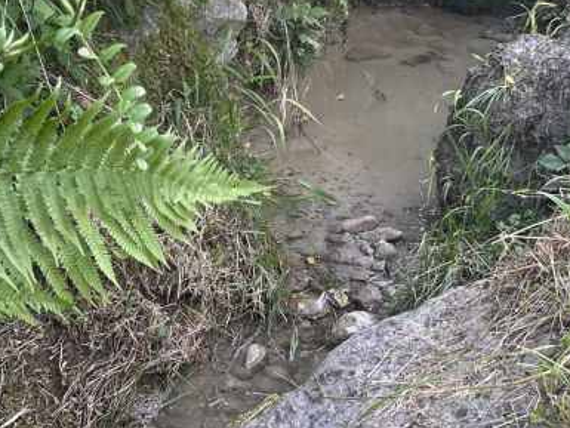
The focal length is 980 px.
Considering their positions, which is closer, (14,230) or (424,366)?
(14,230)

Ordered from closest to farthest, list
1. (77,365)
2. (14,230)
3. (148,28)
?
1. (14,230)
2. (77,365)
3. (148,28)

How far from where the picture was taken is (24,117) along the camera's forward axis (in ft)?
8.66

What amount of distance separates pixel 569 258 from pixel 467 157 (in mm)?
1108

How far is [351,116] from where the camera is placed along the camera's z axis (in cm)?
430

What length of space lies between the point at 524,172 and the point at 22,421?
1.82 meters

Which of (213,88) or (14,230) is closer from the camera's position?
(14,230)

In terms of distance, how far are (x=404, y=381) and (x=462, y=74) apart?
8.47 ft

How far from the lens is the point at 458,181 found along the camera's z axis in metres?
3.60

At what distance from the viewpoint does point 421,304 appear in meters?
3.03

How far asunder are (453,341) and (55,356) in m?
1.07

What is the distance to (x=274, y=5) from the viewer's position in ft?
12.5

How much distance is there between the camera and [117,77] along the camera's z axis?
2569 mm

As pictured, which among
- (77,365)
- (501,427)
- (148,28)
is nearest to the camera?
(501,427)

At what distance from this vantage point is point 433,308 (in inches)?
107

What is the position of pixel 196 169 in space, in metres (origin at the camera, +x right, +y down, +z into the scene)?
(-0.18, -0.09, 2.00)

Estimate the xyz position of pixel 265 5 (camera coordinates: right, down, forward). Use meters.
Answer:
(-0.07, -0.80, 3.77)

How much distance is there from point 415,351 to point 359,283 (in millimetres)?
880

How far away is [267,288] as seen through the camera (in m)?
3.21

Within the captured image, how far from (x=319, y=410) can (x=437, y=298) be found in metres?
0.52

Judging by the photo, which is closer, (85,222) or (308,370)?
(85,222)

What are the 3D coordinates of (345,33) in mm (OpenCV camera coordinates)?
(299, -882, 4774)

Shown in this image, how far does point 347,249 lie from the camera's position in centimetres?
357
